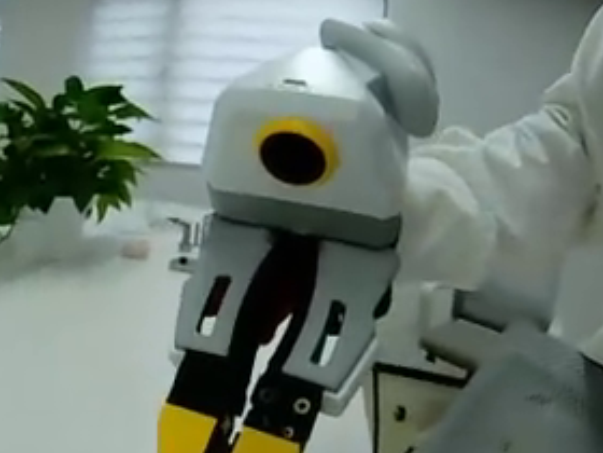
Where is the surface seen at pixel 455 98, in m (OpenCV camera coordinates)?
(0.849, -0.707, 2.310)

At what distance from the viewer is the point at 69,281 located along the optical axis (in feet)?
2.18

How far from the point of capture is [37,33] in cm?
239.2

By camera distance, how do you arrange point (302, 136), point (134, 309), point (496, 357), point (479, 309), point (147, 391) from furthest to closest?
point (479, 309) > point (134, 309) > point (147, 391) > point (496, 357) > point (302, 136)

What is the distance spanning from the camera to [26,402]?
0.31m

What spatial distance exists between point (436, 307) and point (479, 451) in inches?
69.25

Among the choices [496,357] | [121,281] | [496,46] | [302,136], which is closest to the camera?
[302,136]

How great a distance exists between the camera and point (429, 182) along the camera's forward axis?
0.23 m

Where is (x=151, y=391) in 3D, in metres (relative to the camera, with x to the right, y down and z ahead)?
(-0.135, 0.151, 0.383)

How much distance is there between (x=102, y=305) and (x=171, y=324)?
11.2 cm

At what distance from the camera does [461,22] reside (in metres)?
2.26

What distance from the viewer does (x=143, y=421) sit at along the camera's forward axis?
0.33 m

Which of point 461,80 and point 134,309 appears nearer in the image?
point 134,309

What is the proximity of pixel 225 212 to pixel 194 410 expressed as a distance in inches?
3.13

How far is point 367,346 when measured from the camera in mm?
158

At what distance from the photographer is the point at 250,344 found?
168mm

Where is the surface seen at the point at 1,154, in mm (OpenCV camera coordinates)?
(-538, -161, 709)

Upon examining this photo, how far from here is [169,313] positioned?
60.2cm

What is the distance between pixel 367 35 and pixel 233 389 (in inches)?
5.40

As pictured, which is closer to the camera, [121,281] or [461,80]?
[121,281]

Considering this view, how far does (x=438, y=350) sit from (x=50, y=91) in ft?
8.24

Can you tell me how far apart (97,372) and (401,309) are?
2.15 m

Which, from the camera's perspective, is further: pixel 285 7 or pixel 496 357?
pixel 285 7
